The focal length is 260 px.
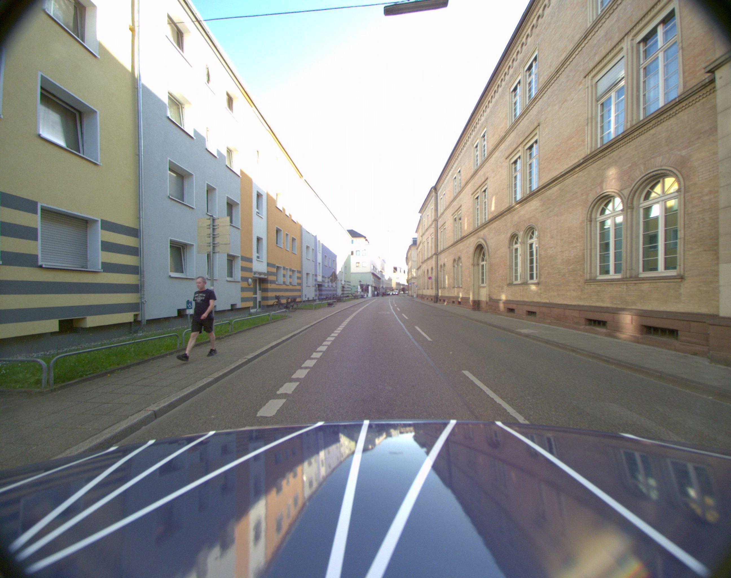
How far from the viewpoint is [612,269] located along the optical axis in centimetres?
801

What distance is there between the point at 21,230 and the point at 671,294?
14.4 metres

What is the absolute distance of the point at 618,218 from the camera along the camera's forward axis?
7.82m

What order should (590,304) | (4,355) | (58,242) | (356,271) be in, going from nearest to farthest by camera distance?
(4,355) → (58,242) → (590,304) → (356,271)

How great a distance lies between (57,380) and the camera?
4.18 m

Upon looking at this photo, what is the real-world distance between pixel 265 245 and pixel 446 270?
728 inches

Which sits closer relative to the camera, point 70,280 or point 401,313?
point 70,280

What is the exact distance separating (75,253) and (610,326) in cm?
1479

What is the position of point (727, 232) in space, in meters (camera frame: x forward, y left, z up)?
(4.91, -6.89, 1.12)

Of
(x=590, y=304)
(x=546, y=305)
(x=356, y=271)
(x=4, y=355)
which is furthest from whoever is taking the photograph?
(x=356, y=271)

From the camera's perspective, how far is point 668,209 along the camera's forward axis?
6554mm

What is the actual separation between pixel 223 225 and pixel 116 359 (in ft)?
12.6

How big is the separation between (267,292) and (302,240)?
344 inches

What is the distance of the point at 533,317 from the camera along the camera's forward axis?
39.1ft

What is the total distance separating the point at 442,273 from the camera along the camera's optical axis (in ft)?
97.9

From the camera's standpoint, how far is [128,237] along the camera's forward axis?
7487 mm

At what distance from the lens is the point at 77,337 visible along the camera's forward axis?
20.8 feet

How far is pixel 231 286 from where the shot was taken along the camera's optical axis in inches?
501

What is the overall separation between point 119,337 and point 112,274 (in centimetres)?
180

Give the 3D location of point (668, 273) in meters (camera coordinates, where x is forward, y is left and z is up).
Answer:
(6.60, -7.76, 0.48)

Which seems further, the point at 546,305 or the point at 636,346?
the point at 546,305

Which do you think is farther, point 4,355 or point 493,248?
point 493,248

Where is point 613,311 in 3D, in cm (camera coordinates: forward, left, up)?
(775, -746, -58)
